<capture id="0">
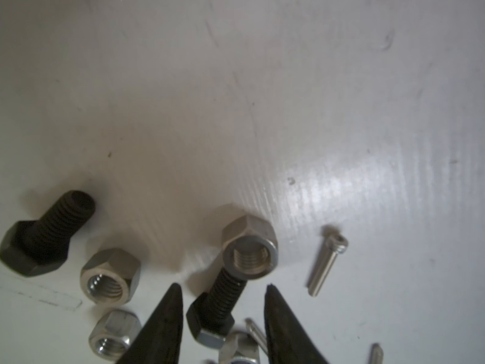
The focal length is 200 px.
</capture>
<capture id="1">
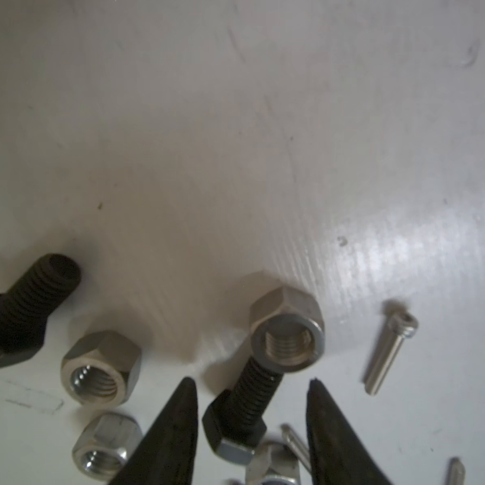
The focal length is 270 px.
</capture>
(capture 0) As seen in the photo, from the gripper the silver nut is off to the left.
